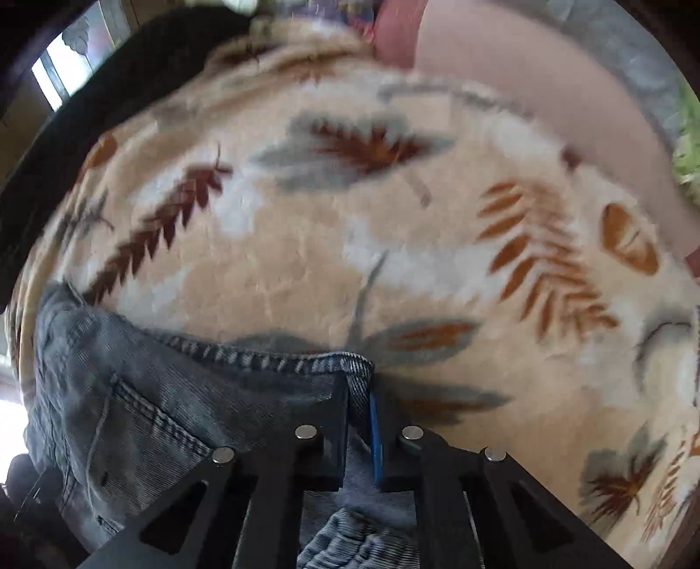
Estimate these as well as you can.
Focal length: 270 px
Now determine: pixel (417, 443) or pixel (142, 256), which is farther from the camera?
pixel (142, 256)

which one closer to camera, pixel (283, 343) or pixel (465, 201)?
pixel (283, 343)

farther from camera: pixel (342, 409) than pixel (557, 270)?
no

